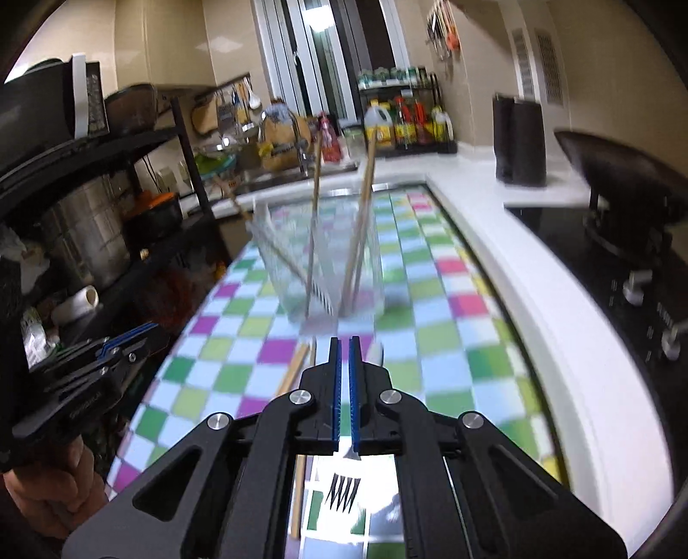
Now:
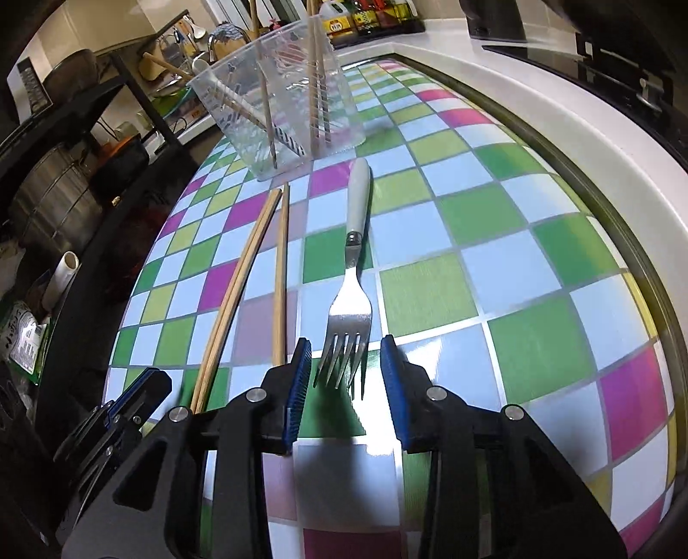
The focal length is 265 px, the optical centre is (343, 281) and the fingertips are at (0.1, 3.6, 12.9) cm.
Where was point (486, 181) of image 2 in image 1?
[464, 383]
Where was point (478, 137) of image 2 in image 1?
[472, 333]
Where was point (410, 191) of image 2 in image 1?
[407, 382]
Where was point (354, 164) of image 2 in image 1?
[371, 345]
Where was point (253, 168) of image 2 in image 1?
[285, 302]
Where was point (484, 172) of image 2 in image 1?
[466, 374]
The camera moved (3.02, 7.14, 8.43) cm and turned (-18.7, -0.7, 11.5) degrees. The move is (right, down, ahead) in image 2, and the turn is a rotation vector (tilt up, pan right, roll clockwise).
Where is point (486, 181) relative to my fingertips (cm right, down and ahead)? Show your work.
In image 1: (464, 383)
Lens distortion: too large to triangulate
Depth ≈ 16.5 cm
Right of the camera ≈ 10.6 cm
Down from the camera ≈ -7.5 cm
Offset = (right, down, depth) - fingertips = (10.6, -7.5, 16.5) - (0.1, 3.6, 12.9) = (10.5, -11.1, 3.6) cm
Between the fingers? no
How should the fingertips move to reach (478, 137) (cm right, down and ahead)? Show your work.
In image 1: (472, 333)
Lens distortion: too large to triangulate
Depth ≈ 19.6 cm
Right of the camera ≈ 12.5 cm
Down from the camera ≈ -13.5 cm
Offset = (right, down, depth) - fingertips = (12.5, -13.5, 19.6) - (0.1, 3.6, 12.9) = (12.4, -17.1, 6.7) cm
Between the fingers? no
